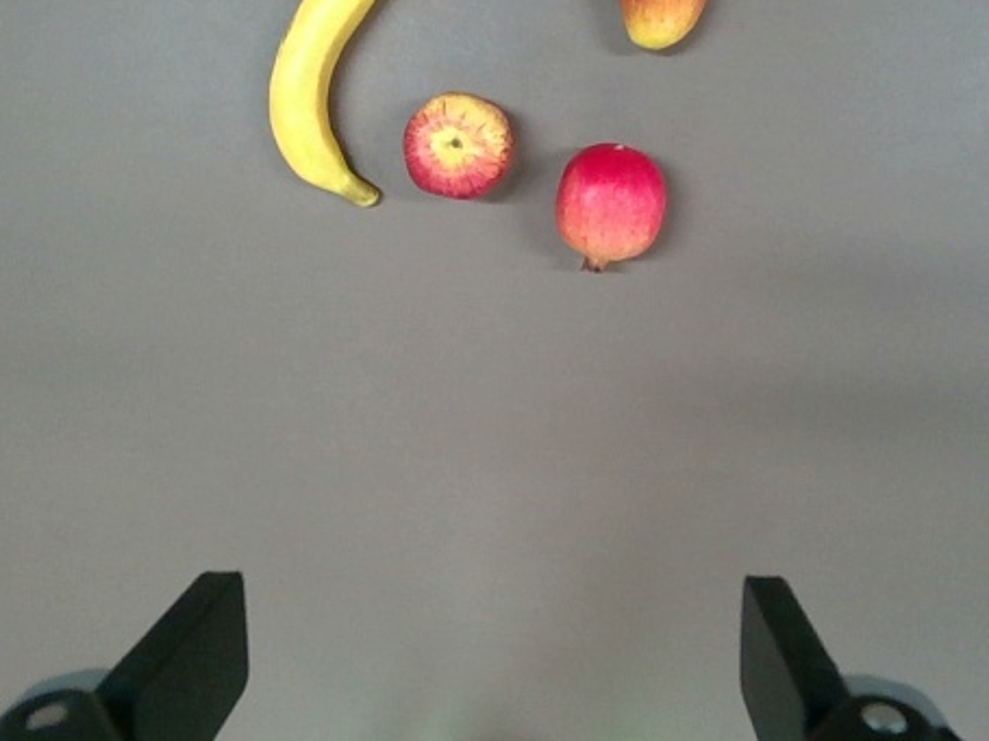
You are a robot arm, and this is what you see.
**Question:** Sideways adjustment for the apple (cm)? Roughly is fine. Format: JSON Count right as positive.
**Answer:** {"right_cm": -5}

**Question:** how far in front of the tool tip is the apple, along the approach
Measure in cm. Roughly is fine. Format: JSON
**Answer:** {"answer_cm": 40}

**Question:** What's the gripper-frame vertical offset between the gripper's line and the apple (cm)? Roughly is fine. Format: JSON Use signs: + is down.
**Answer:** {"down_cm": -13}

